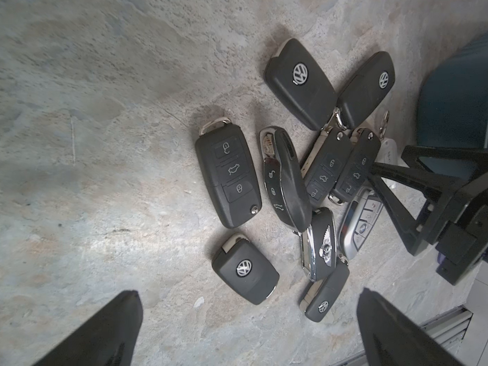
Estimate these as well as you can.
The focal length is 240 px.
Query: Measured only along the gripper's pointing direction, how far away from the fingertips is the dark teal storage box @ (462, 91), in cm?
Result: Something like 16.0 cm.
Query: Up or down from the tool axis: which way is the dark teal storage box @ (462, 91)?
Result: You'd move up.
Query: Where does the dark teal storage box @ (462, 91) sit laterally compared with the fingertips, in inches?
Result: About 7.7 in to the right.
